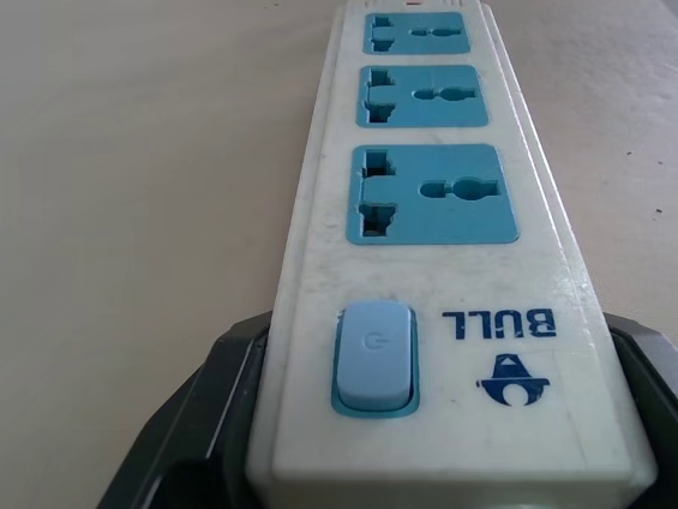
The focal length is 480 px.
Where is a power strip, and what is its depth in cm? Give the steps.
Location: (439, 229)
Opposite edges: (269, 341), (569, 231)
Size in pixels = sqrt((569 - 269)**2 + (341 - 231)**2) = 320 px
True size ~ 5.8 cm
Depth = focal length * true size / size in pixels = 480 * 5.8 / 320 = 8.7 cm
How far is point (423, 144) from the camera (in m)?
0.11
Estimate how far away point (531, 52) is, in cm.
20.1
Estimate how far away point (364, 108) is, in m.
0.12
